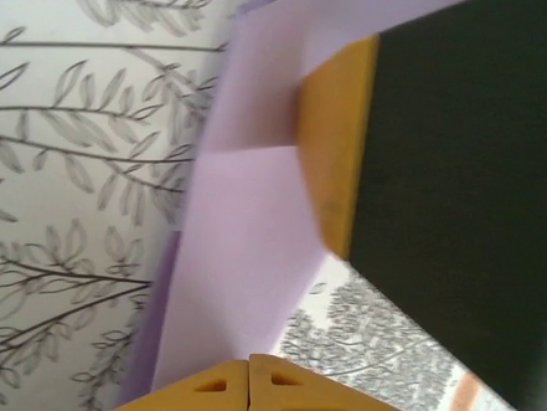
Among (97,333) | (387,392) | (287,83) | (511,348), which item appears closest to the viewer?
(511,348)

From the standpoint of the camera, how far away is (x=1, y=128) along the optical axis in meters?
0.069

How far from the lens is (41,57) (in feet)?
0.233

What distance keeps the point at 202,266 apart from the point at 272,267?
22 millimetres

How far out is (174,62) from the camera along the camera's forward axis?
88 millimetres

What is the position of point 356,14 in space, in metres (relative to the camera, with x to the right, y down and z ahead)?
(0.021, -0.048, 0.125)

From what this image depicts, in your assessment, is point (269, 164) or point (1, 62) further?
point (269, 164)

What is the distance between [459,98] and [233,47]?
0.050 meters

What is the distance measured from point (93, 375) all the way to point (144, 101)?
0.167 ft

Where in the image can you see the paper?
(257, 237)

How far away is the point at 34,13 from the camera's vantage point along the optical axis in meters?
0.069

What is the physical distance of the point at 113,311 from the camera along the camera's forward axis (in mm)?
89

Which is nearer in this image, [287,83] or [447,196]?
[447,196]

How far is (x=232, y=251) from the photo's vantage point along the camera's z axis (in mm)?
109

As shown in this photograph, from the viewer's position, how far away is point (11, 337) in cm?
7.5

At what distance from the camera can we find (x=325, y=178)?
8.3cm

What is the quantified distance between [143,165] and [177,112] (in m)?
0.012

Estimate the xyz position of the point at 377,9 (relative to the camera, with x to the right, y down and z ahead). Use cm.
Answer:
(2.7, -5.2, 13.1)
